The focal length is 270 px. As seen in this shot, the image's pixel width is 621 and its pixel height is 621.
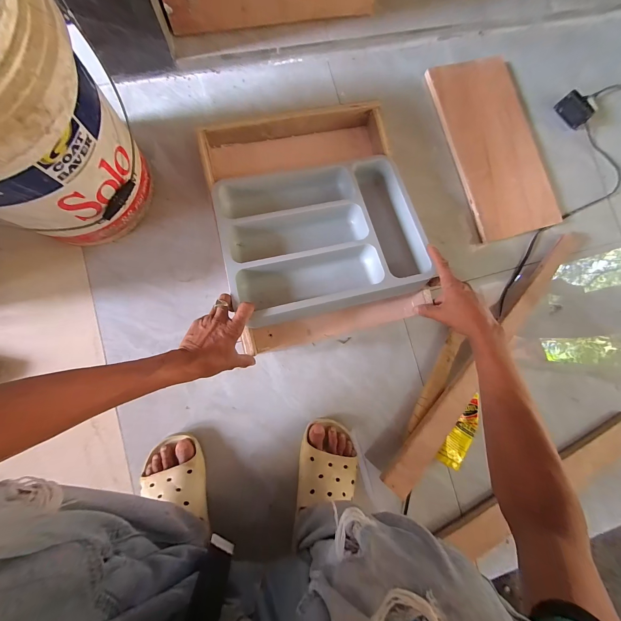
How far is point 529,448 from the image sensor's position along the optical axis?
1.037 ft

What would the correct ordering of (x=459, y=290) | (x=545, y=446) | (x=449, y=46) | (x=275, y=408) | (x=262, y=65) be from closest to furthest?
(x=545, y=446)
(x=459, y=290)
(x=275, y=408)
(x=262, y=65)
(x=449, y=46)

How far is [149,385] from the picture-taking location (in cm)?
31.5

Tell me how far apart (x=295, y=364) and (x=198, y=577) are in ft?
1.062

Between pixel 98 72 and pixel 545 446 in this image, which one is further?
pixel 98 72

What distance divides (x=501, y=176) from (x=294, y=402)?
689 millimetres

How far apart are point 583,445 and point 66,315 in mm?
1101

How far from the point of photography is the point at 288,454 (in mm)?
528

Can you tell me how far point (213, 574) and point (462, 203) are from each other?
78.5 cm

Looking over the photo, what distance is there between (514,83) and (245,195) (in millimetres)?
737

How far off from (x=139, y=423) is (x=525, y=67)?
1218 mm

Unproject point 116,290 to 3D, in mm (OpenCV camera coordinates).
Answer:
(-379, -40, 521)

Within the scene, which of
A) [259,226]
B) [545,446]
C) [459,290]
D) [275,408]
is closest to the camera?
[545,446]

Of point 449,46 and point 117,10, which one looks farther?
point 449,46

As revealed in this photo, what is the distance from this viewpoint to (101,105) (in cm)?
38.1

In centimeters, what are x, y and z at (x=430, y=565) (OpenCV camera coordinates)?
(7.7, 16.3, 17.0)

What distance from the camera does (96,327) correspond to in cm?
51.6

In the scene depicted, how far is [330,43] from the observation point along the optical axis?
2.004 feet

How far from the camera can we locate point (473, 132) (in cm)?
63.6

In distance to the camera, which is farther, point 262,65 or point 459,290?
point 262,65

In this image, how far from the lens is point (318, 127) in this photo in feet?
1.886

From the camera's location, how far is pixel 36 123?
0.927 ft

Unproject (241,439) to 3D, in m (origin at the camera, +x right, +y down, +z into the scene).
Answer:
(-0.137, 0.258, 0.534)
